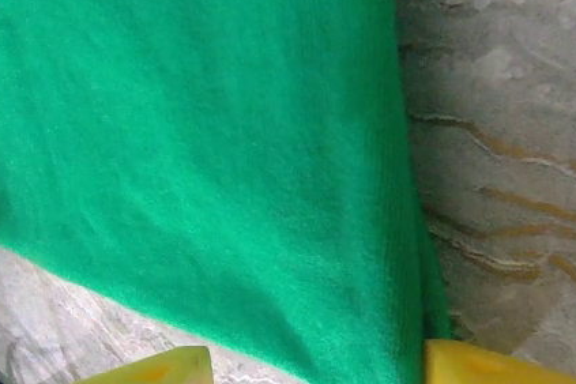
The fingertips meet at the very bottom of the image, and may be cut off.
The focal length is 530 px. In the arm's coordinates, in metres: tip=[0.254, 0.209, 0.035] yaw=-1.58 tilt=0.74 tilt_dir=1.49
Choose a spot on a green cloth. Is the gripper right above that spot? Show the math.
Green cloth: pixel (135, 33)
Spot straight below the gripper: (355, 336)
Offset right in the image ≈ -0.057 m
Offset up in the image ≈ 0.051 m
Image right, in the arm's axes = (cos(yaw), sin(yaw)) = (cos(-1.58), sin(-1.58)) = (-0.009, -1.000)
Image up, in the arm's axes = (-sin(yaw), cos(yaw)) = (1.000, -0.009)
Move = offset right × image right + offset up × image up = -0.057 × (-0.009, -1.000) + 0.051 × (1.000, -0.009) = (0.052, 0.057) m
New position = tip + move = (0.254, 0.209) + (0.052, 0.057) = (0.306, 0.266) m
Distance to move = √(0.052² + 0.057²) = 0.077 m
Lined up (within 0.02 m)? 0.077 ≥ 0.02, so no
